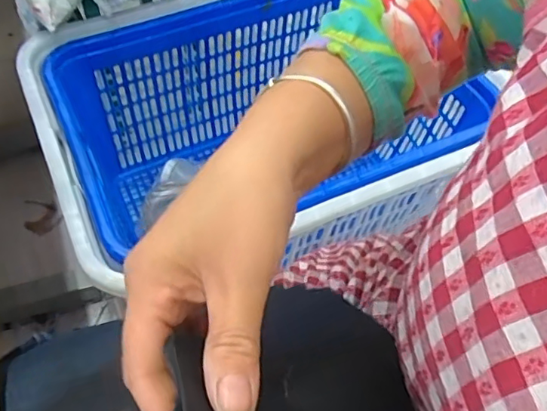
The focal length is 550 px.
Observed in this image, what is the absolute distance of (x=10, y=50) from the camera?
151.0 cm

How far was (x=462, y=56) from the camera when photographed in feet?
1.137

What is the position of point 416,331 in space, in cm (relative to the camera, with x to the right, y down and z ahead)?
(5.8, 5.1, 23.3)

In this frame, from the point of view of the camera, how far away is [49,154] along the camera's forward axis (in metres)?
0.873

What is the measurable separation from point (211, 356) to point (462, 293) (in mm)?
100

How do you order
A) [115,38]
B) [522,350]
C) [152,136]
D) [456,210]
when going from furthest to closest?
[152,136], [115,38], [456,210], [522,350]

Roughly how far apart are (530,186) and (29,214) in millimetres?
1226

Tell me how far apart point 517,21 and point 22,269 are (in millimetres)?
1113

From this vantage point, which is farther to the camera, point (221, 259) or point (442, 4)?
point (442, 4)

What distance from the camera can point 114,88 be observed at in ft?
3.678

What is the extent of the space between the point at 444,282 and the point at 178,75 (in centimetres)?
106.0

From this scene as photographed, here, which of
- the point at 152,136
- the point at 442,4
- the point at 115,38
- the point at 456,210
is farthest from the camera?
the point at 152,136

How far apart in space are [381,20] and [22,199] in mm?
1126

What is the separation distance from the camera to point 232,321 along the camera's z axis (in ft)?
0.749

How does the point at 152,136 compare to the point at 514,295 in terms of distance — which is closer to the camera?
the point at 514,295

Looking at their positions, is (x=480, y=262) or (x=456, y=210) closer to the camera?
(x=480, y=262)

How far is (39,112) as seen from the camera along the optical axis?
2.969ft

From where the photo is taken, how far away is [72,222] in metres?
0.788

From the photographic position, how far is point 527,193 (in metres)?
0.184

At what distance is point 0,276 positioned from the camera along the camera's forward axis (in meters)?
1.126

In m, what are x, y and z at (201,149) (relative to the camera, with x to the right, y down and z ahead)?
(-0.181, -0.139, 1.339)

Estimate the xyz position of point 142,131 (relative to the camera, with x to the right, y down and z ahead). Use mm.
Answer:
(-307, -173, 1250)

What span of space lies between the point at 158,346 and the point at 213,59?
1.044 meters
